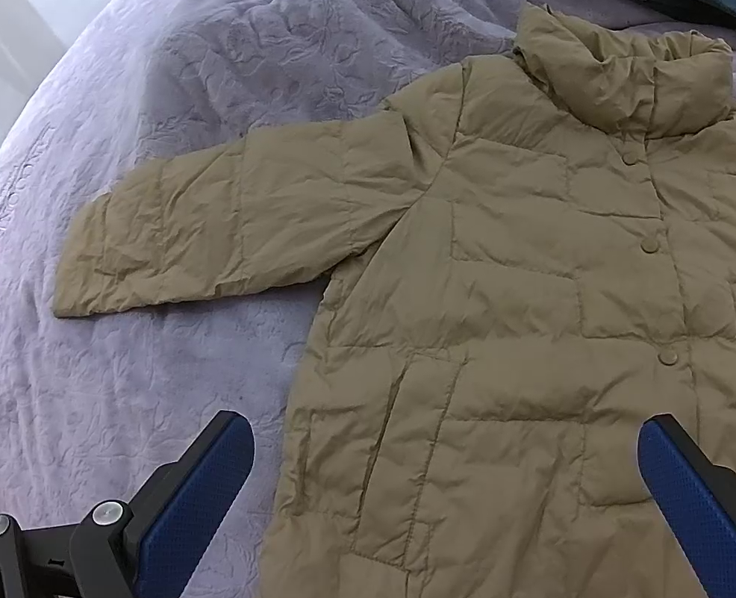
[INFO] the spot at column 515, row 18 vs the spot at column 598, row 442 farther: The spot at column 515, row 18
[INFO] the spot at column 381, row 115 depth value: 409 millimeters
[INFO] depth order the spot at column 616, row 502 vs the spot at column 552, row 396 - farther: The spot at column 552, row 396
